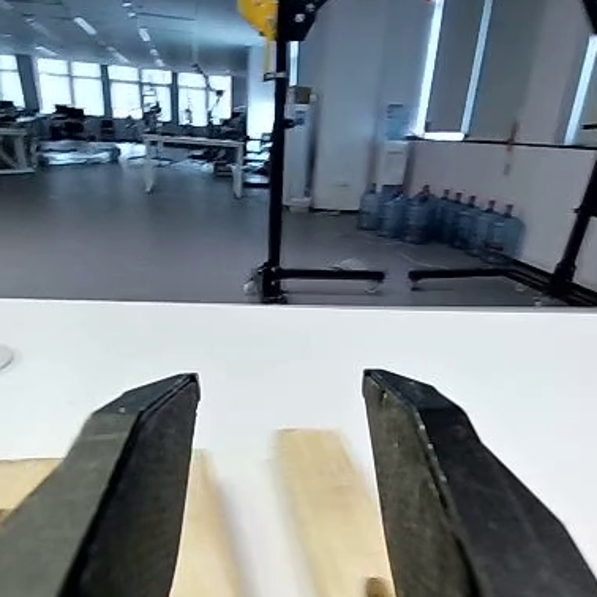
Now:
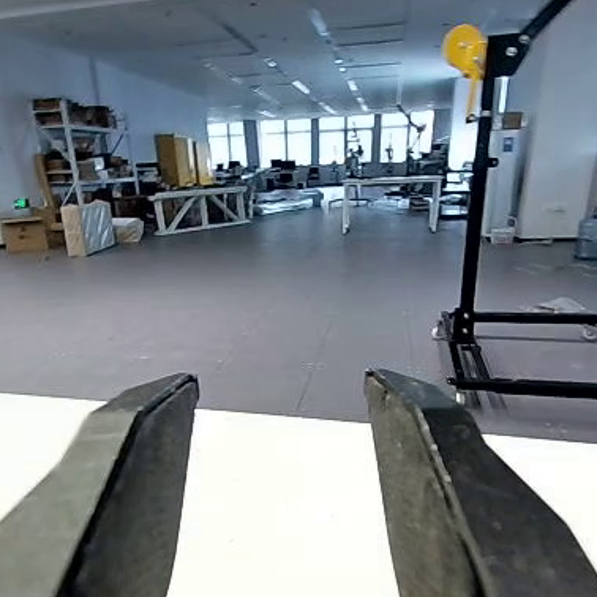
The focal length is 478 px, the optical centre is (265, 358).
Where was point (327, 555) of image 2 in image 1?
hidden
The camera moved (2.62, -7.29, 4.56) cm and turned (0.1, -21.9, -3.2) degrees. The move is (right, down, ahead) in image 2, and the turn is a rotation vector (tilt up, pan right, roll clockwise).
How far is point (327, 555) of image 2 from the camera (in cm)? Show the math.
Same point in image 1: hidden, so can't triangulate
Depth ≈ 25.5 cm
